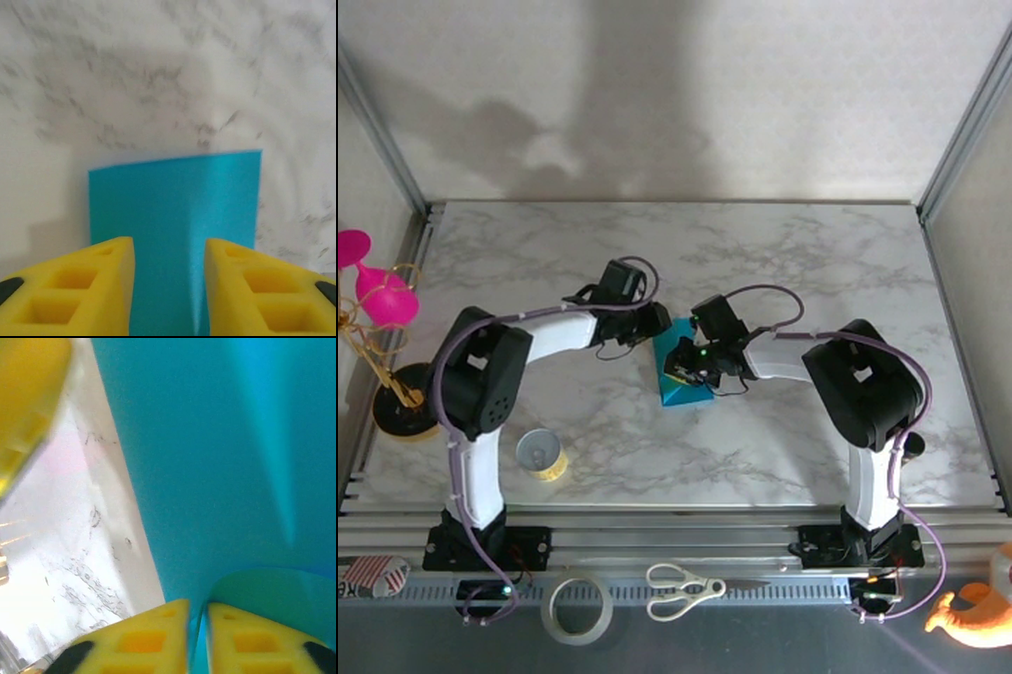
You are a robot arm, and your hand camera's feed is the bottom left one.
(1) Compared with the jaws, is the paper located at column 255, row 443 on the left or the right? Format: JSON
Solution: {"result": "right"}
